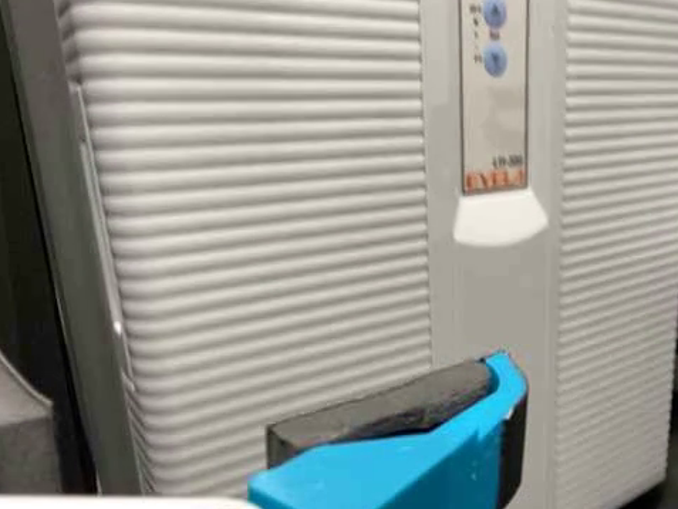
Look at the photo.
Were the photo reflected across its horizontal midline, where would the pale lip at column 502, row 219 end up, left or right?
Right.
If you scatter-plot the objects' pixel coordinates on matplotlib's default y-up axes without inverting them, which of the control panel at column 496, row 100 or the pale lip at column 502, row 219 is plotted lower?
The control panel.
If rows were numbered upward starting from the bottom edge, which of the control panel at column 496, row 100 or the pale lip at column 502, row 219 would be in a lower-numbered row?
The pale lip.
